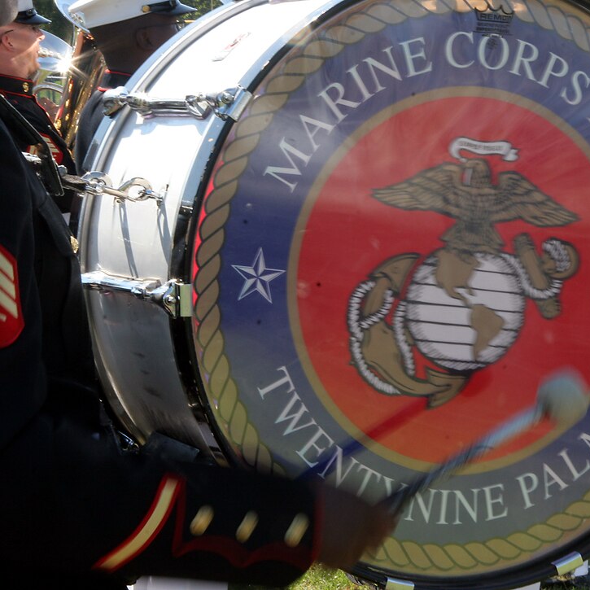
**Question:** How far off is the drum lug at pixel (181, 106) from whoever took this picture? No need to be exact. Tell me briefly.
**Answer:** Roughly 2.1 meters.

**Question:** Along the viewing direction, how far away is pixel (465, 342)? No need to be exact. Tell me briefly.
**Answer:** 2.2 meters, roughly.

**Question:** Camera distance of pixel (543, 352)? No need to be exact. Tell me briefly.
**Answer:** Around 2.3 meters.

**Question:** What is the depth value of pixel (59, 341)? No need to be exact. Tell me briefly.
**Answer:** Pixel (59, 341) sits about 1.8 meters away.

